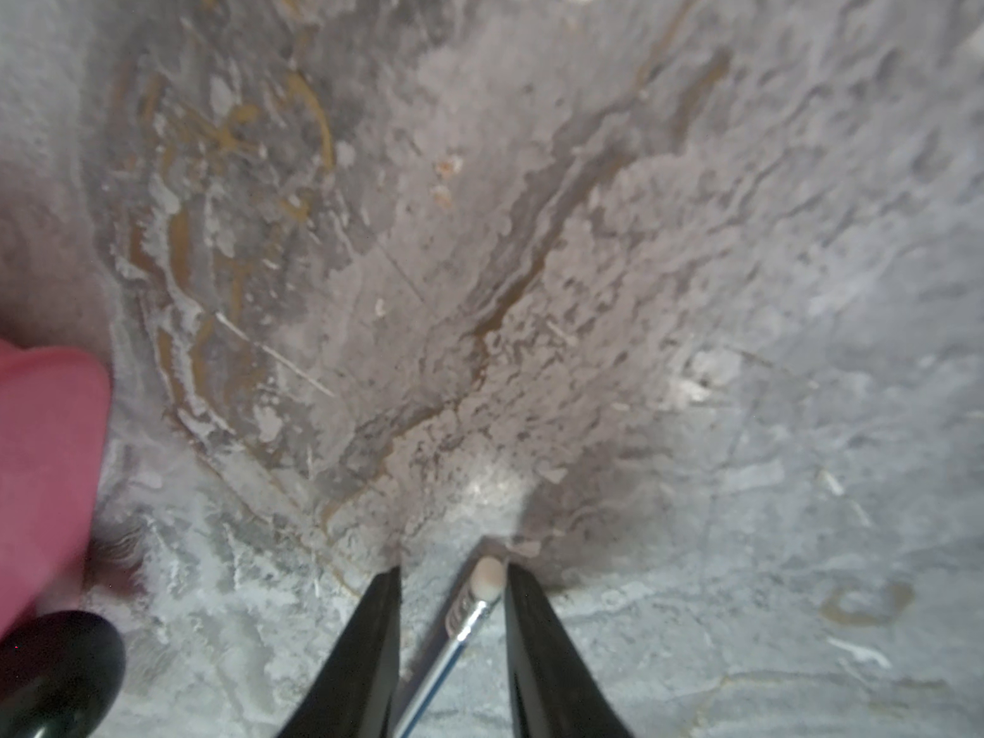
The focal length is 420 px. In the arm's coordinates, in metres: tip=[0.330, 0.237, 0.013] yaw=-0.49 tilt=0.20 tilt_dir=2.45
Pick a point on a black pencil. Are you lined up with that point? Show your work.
Black pencil: at (468, 613)
Where the gripper would land: (461, 587)
Gap right in the picture ≈ 0.002 m
Gap up in the picture ≈ -0.007 m
Picture right, in the arm's axes = (cos(yaw), sin(yaw)) = (cos(-0.49), sin(-0.49)) = (0.882, -0.471)
Picture up, in the arm's axes = (-sin(yaw), cos(yaw)) = (0.471, 0.882)
Move = gap right × picture right + gap up × picture up = 0.002 × (0.882, -0.471) + (-0.007) × (0.471, 0.882) = (-0.002, -0.007) m
Goal = tip + move = (0.330, 0.237) + (-0.002, -0.007) = (0.328, 0.230) m
Length of the move = √((-0.002)² + (-0.007)²) = 0.007 m
Lined up (within 0.02 m)? 0.007 < 0.02, so yes
